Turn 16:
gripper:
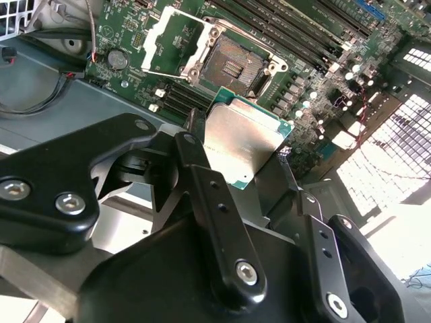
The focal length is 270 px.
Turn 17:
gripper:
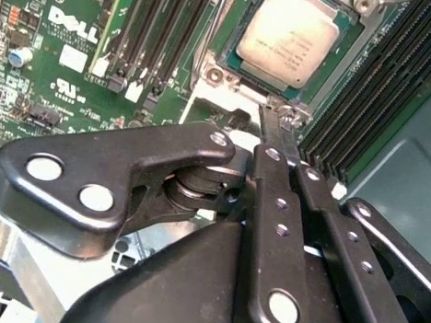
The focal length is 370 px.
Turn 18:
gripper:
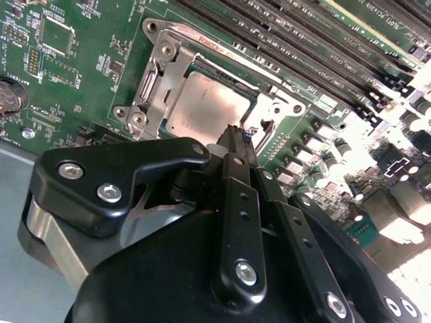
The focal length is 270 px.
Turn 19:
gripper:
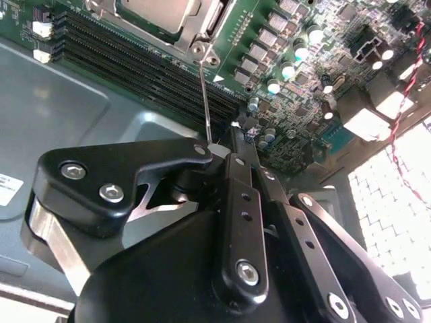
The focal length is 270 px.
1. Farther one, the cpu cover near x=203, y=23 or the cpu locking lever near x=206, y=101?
the cpu locking lever
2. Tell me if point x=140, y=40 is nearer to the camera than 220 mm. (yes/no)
yes
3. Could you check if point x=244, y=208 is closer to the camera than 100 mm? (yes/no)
yes
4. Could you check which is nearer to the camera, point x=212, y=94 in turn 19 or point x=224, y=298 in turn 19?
point x=224, y=298 in turn 19
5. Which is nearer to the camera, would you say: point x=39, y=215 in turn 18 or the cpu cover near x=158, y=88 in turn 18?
point x=39, y=215 in turn 18
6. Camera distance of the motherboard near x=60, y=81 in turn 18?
roughly 159 mm
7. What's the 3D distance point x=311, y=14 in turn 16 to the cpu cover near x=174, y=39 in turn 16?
roughly 139 mm
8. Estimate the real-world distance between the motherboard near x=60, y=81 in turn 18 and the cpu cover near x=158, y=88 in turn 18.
roughly 62 mm
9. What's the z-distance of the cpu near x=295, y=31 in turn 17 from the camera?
roughly 179 mm
